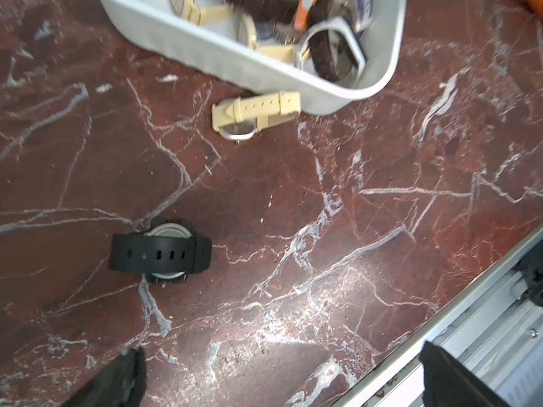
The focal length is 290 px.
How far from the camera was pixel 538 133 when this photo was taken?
364mm

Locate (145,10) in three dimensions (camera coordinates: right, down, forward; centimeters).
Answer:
(-7.8, -11.3, 18.0)

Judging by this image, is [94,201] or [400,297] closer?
[94,201]

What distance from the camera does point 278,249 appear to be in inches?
9.98

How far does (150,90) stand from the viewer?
240 millimetres

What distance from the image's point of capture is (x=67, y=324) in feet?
0.68

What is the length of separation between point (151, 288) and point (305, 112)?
19.6cm

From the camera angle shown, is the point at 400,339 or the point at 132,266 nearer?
the point at 132,266

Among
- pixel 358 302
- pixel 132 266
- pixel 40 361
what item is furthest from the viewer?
pixel 358 302

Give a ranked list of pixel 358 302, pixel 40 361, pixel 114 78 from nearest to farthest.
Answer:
pixel 40 361 < pixel 114 78 < pixel 358 302

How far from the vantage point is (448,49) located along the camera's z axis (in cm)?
33.7

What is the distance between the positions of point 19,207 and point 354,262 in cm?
26.7

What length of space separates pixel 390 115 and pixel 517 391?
310mm

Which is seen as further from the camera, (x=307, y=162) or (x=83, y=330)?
(x=307, y=162)

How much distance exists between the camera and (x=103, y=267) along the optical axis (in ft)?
0.71

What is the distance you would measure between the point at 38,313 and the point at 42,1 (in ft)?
0.72

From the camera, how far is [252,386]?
0.773 ft

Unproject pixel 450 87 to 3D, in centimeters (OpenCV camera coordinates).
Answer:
(21.3, -12.9, 33.1)

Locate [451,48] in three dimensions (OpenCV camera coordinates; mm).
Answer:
(221, -178, 339)

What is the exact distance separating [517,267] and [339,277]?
0.23 metres

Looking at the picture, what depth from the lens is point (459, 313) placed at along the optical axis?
297 millimetres

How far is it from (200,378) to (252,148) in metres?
0.18

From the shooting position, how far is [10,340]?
19.8 centimetres
